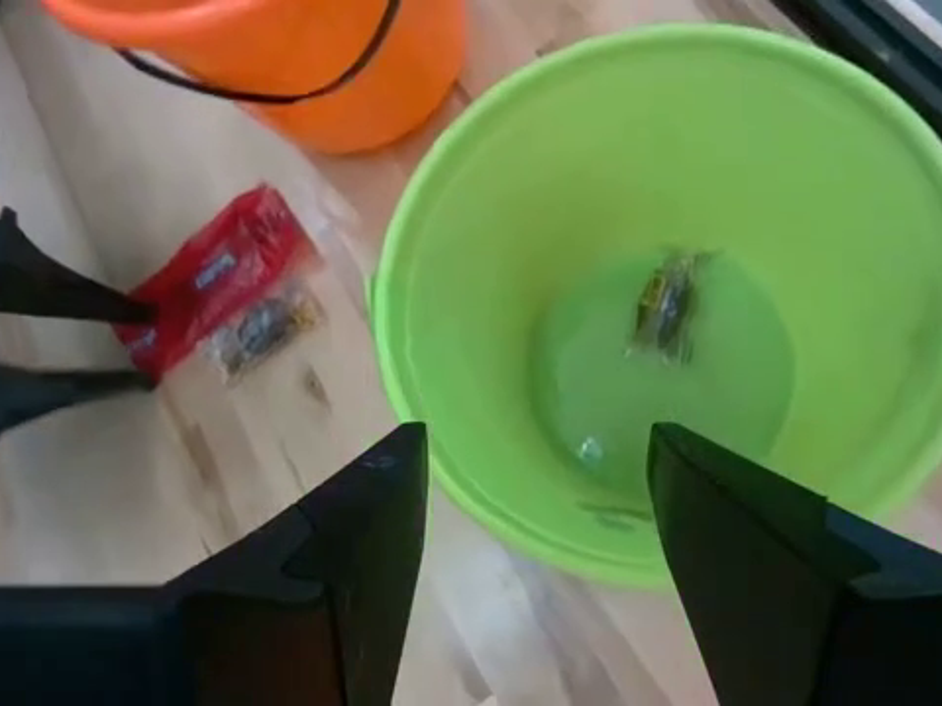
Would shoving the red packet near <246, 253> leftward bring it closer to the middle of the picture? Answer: no
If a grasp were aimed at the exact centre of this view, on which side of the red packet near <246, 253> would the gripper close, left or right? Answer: right
